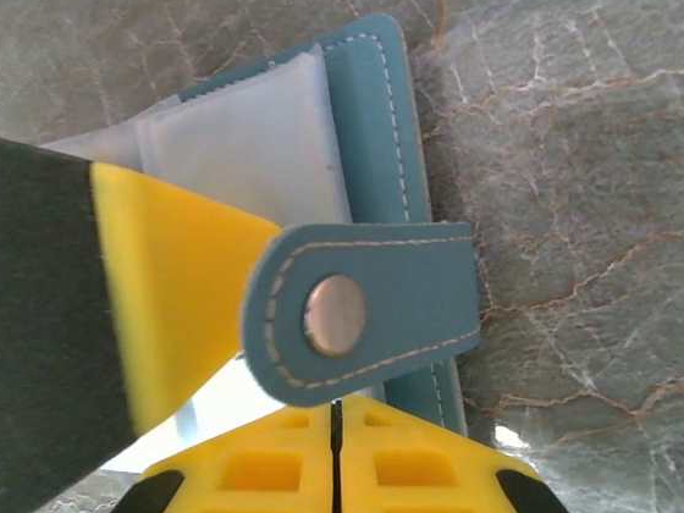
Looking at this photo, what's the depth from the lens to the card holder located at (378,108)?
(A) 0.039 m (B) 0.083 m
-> B
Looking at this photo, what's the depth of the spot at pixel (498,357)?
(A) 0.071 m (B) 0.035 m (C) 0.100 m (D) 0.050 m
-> C
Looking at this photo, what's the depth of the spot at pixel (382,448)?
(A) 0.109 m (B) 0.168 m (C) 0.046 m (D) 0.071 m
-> D
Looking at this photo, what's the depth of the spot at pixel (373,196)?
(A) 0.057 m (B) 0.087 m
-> B
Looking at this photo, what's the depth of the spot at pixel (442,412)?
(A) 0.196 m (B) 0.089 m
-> B
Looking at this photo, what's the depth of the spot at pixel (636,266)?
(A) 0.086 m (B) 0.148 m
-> A
